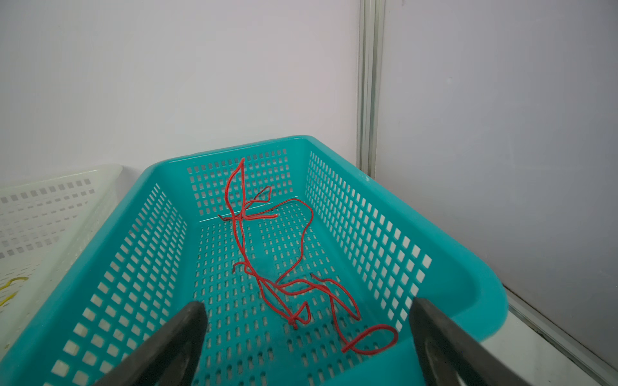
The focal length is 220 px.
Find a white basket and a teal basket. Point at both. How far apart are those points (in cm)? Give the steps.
White basket: at (54, 212), depth ≈ 32.7 cm
Teal basket: at (159, 256), depth ≈ 24.3 cm
Gap across the image ≈ 21.8 cm
Depth gap = 32.7 - 24.3 = 8.4 cm
Total distance = √(gap across the image² + depth gap²) = √(21.8² + 8.4²) = 23.4 cm
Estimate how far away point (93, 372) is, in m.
0.132
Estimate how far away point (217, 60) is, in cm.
34.1
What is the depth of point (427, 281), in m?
0.161
